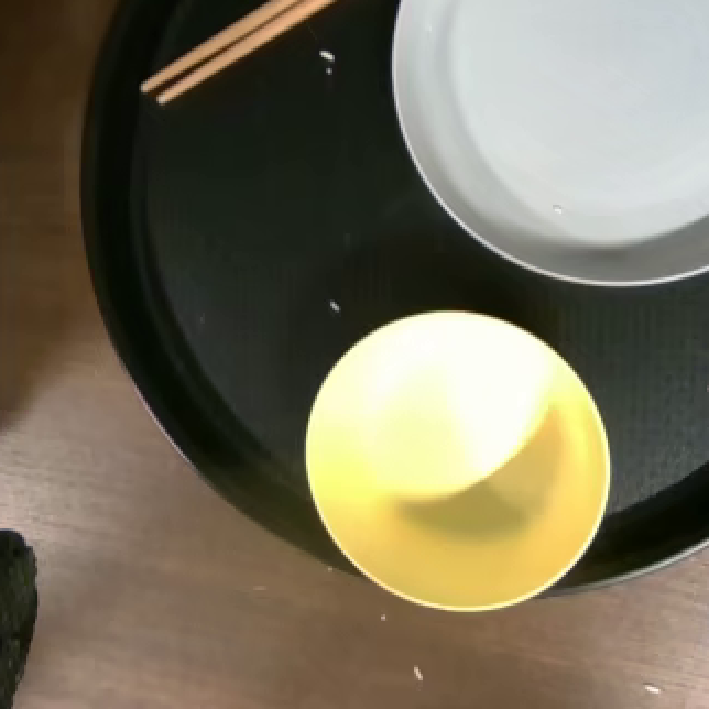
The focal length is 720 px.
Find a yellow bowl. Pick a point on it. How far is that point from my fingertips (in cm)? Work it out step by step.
Where the fingertips would meet: pixel (368, 573), depth ~ 9.5 cm
Yellow bowl: pixel (456, 434), depth ~ 32.4 cm
Ahead = object depth - fingertip depth = 32.4 - 9.5 = 22.9 cm
Right of the fingertips ~ 3.9 cm
Down from the fingertips ~ 2.1 cm
Straight-line distance = sqrt(ahead**2 + right**2 + down**2) = sqrt(22.9**2 + 3.9**2 + 2.1**2) = 23.3 cm
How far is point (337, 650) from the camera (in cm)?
35.4
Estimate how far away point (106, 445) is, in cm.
38.0
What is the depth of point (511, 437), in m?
0.32
